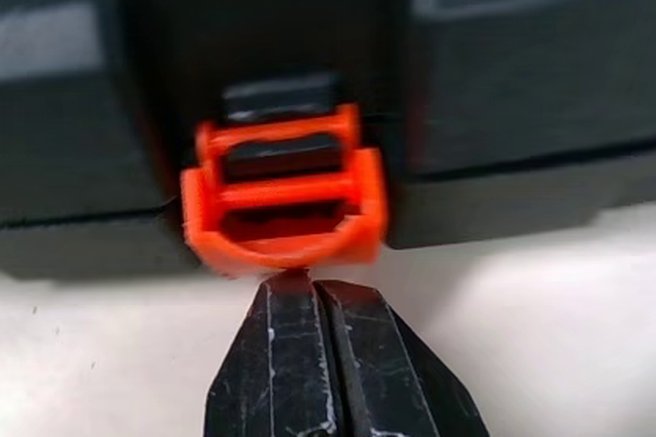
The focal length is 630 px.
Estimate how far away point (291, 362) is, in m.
0.073
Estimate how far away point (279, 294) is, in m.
0.090
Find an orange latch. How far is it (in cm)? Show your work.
Position in the image: (249, 225)
Endpoints: (183, 200), (382, 180)
Apparent span = sqrt((382 - 183)^2 + (200 - 180)^2) = 200 px
True span ≈ 2.6 cm
Distance = focal length * true span / apparent span = 630 * 2.6 / 200 = 8.2 cm
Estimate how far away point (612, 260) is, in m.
0.113
